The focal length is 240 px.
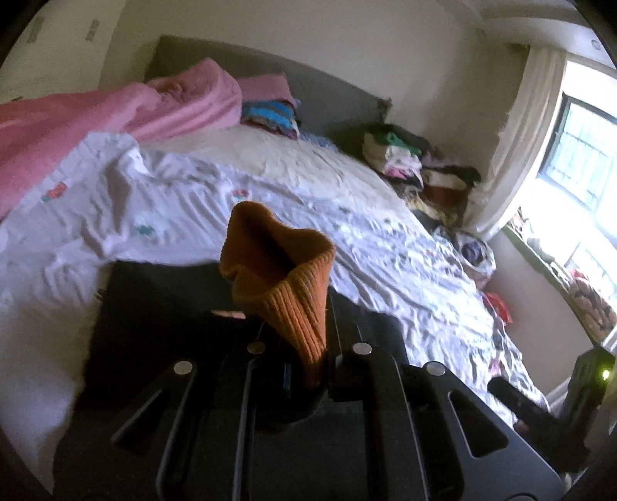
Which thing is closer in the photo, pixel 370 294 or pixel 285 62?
pixel 370 294

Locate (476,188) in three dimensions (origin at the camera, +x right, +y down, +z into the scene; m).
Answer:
(1.451, -0.500, 1.643)

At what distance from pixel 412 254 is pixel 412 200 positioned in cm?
112.2

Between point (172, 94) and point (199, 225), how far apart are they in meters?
1.000

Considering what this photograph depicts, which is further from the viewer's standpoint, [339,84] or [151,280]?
[339,84]

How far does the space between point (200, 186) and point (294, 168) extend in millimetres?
534

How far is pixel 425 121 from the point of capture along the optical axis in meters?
2.040

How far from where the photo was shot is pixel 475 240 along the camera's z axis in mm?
1463

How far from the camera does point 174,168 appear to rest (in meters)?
0.514

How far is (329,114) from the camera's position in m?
1.728

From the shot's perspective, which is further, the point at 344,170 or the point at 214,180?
the point at 344,170

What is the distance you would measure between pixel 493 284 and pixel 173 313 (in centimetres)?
200.7

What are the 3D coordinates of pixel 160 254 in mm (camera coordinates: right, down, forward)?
(-203, 11, 283)

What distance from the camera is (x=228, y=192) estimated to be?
19.94 inches

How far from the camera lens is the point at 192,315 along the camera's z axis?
223mm

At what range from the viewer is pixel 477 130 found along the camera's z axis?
5.912ft

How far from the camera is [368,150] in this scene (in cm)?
178.1

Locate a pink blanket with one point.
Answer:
(115, 115)

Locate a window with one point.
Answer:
[578, 161]
